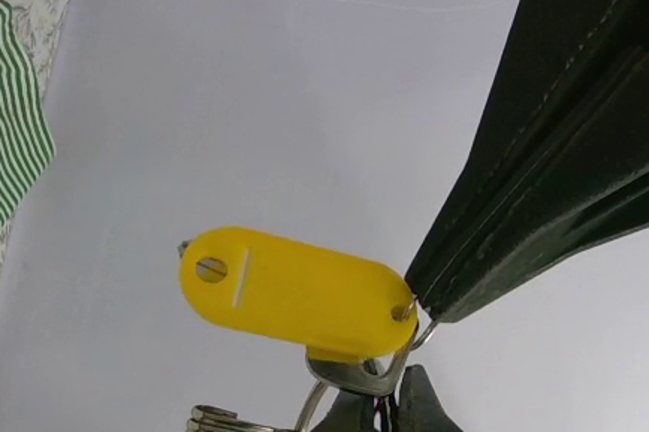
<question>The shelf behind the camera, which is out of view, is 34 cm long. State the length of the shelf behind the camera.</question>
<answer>The shelf behind the camera is 34 cm long.</answer>
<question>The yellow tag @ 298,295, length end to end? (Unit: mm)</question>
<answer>48</answer>
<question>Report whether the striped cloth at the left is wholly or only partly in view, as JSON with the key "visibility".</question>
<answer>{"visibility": "partly in view"}</answer>
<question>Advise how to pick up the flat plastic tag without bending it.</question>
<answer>Grip it gently by its long edges.</answer>
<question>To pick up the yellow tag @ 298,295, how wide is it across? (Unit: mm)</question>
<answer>19</answer>
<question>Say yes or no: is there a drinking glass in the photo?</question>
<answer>No, there isn't.</answer>
